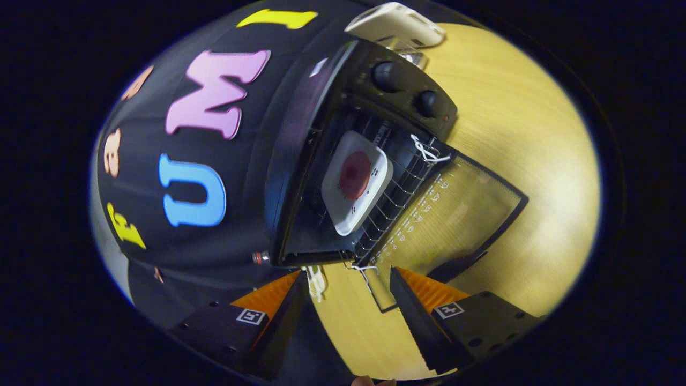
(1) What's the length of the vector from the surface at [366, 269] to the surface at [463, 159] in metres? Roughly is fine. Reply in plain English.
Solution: The distance from the surface at [366, 269] to the surface at [463, 159] is 0.28 metres.
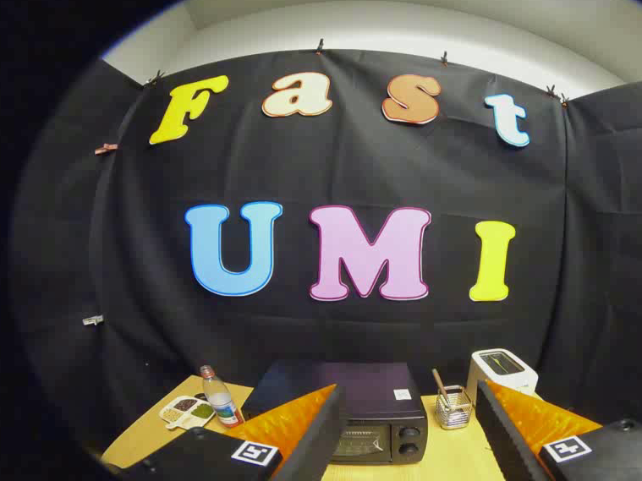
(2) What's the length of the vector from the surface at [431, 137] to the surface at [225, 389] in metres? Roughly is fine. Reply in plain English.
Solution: The distance from the surface at [431, 137] to the surface at [225, 389] is 0.96 metres.
